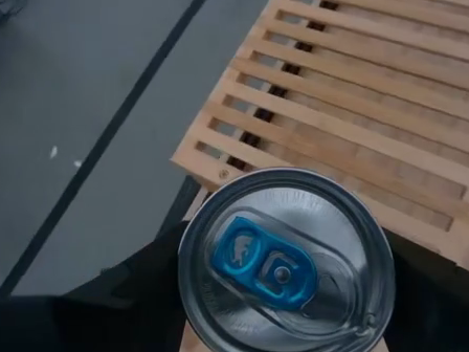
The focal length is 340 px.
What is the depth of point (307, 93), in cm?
30.5
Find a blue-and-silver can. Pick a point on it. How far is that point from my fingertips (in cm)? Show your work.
Where the fingertips would meet: at (286, 242), depth: about 11.0 cm
Blue-and-silver can: at (286, 266), depth: about 7.5 cm
Forward = object depth - fingertip depth = 7.5 - 11.0 = -3.5 cm
Right of the fingertips: about -0.3 cm
Down from the fingertips: about -0.1 cm
Total distance = sqrt(forward^2 + right^2 + down^2) = sqrt((-3.5)^2 + (-0.3)^2 + (-0.1)^2) = 3.5 cm
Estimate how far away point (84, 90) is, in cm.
166.4
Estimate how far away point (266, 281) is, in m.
0.075
